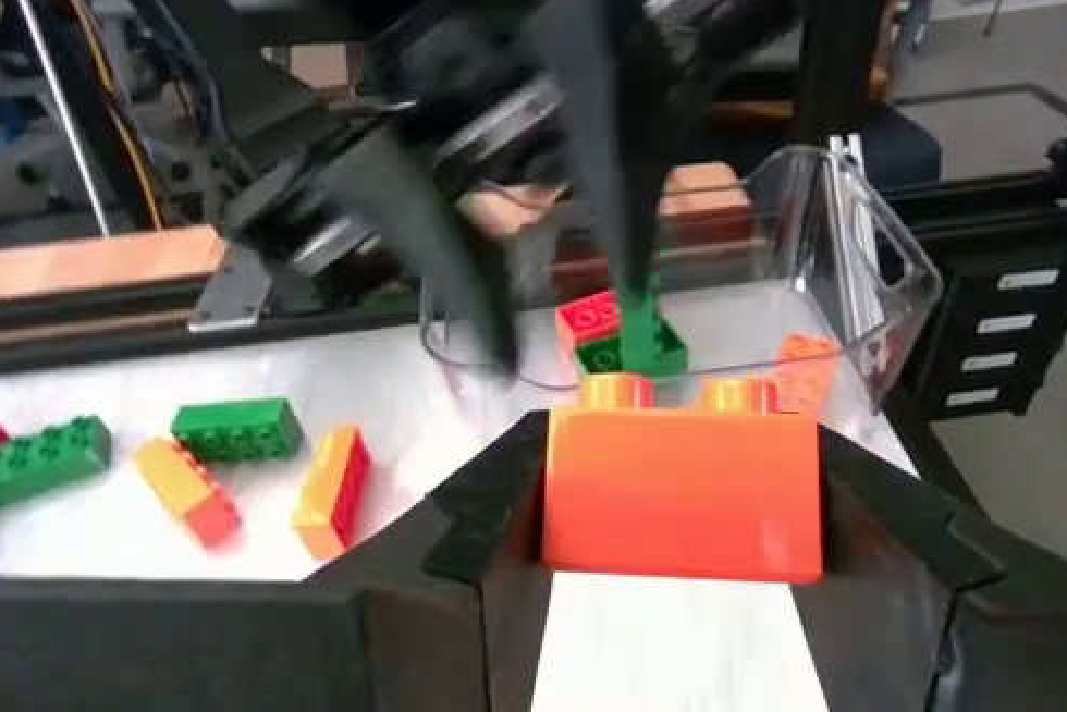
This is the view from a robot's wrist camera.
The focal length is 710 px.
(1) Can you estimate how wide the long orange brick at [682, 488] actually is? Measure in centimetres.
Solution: 1.9 centimetres.
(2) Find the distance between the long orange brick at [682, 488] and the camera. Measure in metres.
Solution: 0.080 metres.
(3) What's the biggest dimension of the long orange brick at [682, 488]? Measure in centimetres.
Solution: 3.2 centimetres.
